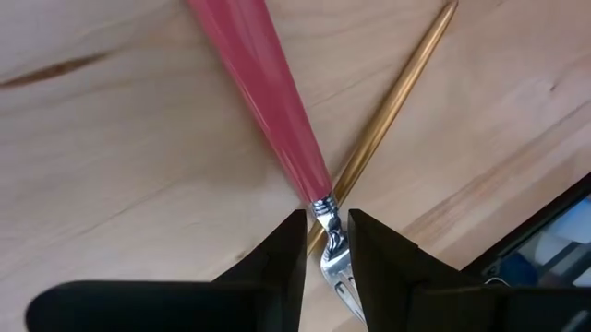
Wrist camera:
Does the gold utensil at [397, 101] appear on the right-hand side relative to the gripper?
Yes.
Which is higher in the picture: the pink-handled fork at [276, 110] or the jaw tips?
The pink-handled fork at [276, 110].
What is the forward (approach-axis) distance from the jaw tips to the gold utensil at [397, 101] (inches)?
Roughly 1.1 in.
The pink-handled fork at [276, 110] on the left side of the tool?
Yes.
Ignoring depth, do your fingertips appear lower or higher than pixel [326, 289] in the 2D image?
Higher.
